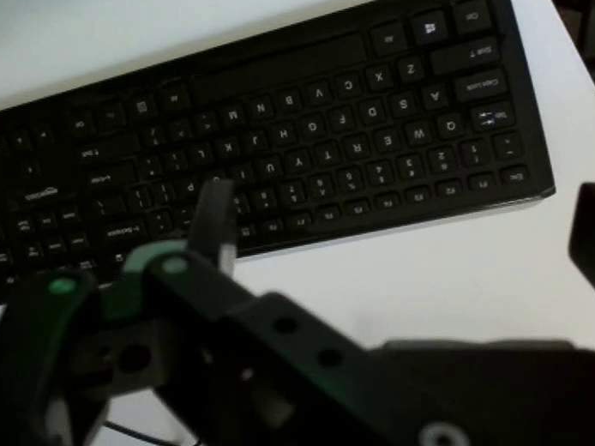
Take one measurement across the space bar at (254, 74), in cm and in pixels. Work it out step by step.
Actual size ≈ 11.0 cm
Edge pixels: (194, 91), (363, 46)
Apparent size = √((363 - 194)² + (91 - 46)²) = 175 px
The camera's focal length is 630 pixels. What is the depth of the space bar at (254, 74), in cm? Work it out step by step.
Depth = focal length × actual size / apparent size = 630 × 11.0 / 175 = 39.6 cm
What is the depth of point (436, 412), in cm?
7.3
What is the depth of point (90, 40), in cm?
42.3
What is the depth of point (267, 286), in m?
0.44
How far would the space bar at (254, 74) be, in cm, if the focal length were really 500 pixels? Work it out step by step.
Depth = focal length × actual size / apparent size = 500 × 11.0 / 175 = 31.4 cm
